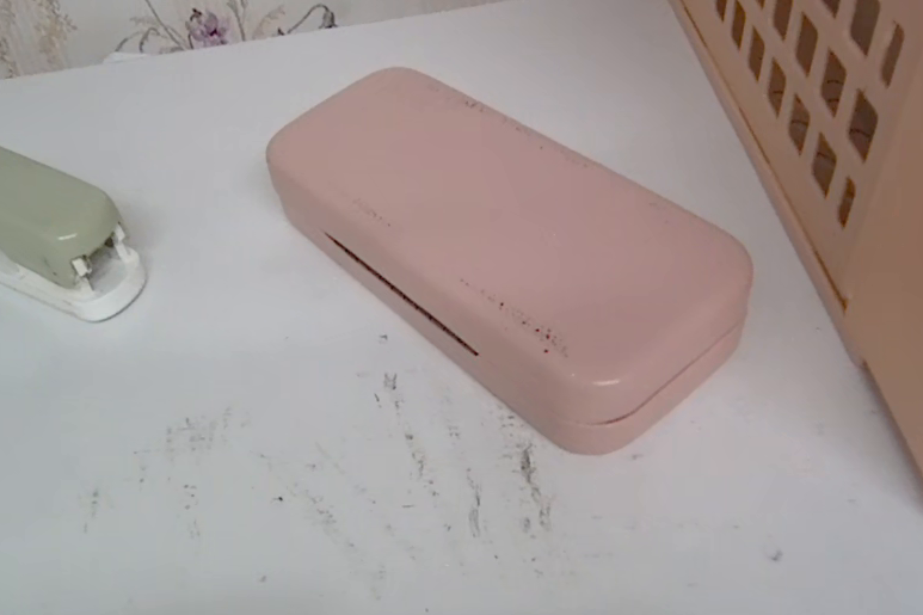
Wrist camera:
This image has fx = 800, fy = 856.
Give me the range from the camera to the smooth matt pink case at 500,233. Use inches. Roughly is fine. 9 inches
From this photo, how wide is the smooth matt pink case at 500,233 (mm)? 72 millimeters
